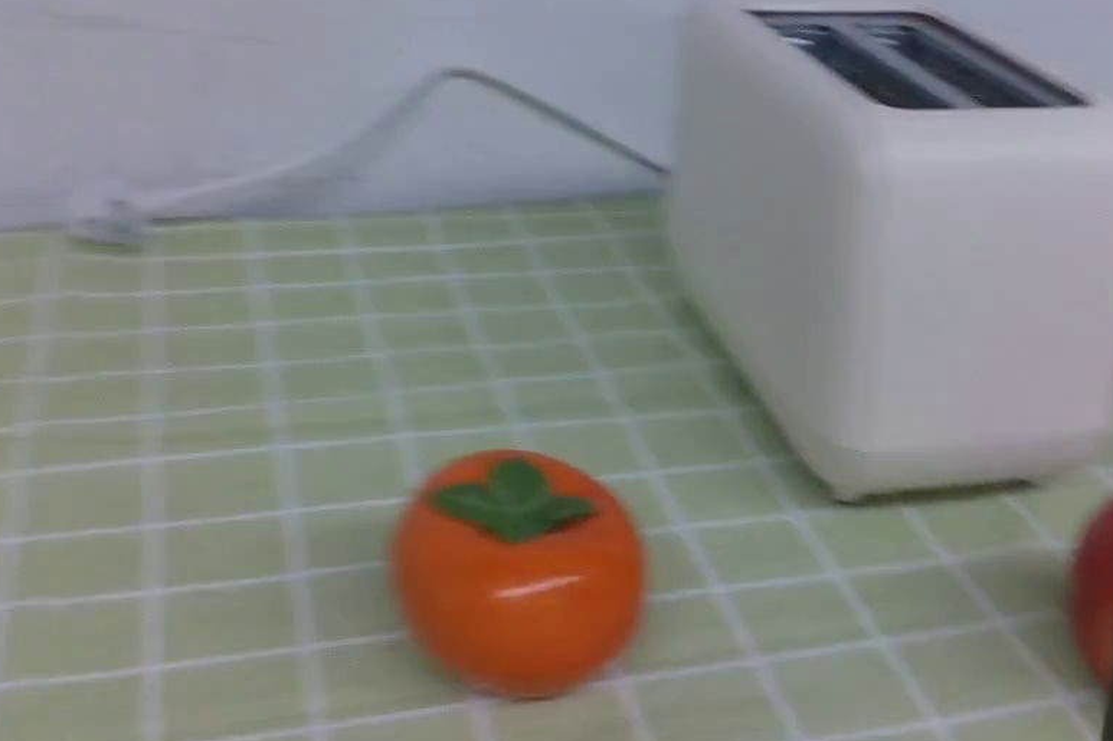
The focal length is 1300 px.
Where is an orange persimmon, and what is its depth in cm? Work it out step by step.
Position in the image: (517, 570)
Edge pixels: (411, 500), (627, 644)
Span in pixels = √((627 − 411)² + (644 − 500)²) = 260 px
True span ≈ 8.0 cm
Depth = focal length × true span / span in pixels = 1300 × 8.0 / 260 = 40.0 cm
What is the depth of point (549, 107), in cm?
79.2
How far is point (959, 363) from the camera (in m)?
0.503
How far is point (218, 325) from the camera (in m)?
0.603
